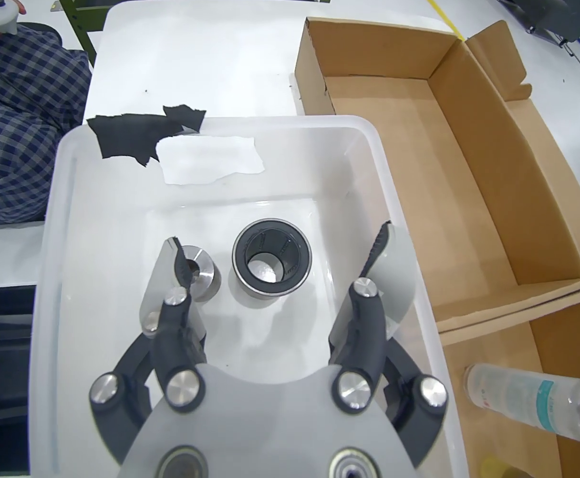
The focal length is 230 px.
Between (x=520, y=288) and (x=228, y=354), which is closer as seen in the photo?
(x=228, y=354)

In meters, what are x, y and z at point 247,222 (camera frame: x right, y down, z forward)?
(-0.044, -0.016, 0.223)

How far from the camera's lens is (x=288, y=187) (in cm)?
22.0

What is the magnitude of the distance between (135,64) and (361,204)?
1.081 ft

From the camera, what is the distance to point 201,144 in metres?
0.15

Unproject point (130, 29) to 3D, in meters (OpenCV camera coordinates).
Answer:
(-0.222, -0.293, 0.276)

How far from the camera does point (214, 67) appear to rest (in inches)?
10.90

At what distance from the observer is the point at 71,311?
0.12 metres

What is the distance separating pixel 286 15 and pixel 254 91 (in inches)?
7.03

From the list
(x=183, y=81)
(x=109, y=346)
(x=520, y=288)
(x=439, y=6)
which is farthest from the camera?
(x=439, y=6)

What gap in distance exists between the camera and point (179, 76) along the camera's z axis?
0.26 m

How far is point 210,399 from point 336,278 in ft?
0.56

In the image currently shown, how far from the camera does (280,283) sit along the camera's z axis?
0.14m

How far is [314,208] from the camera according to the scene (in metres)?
0.24

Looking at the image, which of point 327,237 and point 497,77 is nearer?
point 327,237

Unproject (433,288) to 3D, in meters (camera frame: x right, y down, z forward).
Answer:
(0.143, 0.050, 0.231)

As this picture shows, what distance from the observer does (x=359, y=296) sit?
0.284 feet

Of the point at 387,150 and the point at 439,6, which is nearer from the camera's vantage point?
the point at 387,150

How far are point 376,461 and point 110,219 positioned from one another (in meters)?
0.22

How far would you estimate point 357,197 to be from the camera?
0.17m

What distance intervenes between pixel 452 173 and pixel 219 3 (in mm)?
422

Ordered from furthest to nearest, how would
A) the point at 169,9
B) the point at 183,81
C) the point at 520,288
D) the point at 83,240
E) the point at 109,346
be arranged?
the point at 169,9
the point at 183,81
the point at 520,288
the point at 109,346
the point at 83,240

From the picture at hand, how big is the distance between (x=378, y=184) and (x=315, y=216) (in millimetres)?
95
